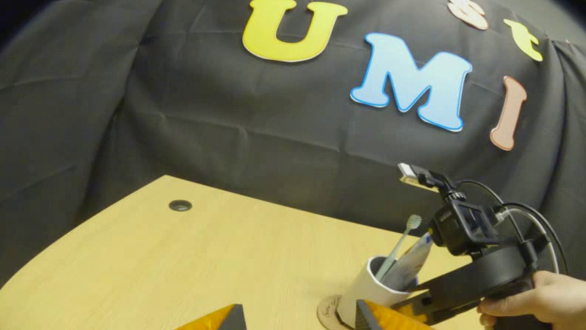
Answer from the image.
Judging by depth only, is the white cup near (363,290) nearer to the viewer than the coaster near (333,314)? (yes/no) Yes.
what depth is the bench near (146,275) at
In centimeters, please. Roughly 30.2 cm.
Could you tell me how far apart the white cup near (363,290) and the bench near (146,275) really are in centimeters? Roughly 35.1 cm.
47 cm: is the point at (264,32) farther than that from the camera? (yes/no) Yes.
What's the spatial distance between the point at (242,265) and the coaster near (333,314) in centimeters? Roughly 19.9 cm.
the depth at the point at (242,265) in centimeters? Roughly 40.6 cm.
